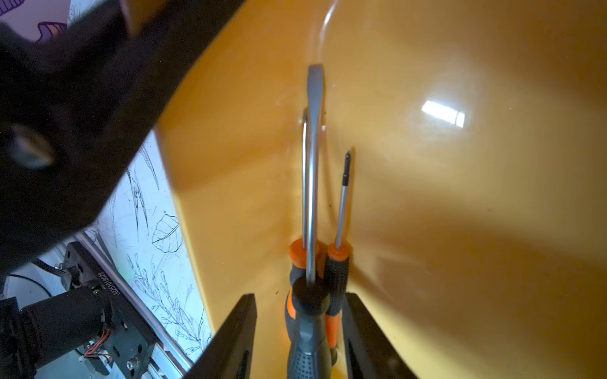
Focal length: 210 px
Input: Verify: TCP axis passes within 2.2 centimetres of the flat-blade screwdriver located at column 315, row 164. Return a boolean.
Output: False
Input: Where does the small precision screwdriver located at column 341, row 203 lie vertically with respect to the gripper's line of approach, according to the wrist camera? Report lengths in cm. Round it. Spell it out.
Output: Up by three centimetres.
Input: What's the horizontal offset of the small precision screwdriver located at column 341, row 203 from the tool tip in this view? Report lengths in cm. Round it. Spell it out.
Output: Right by two centimetres.
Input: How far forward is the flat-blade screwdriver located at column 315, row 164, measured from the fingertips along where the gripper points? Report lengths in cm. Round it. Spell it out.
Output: Four centimetres.
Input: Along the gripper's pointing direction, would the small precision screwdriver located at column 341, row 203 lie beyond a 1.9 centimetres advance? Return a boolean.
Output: True
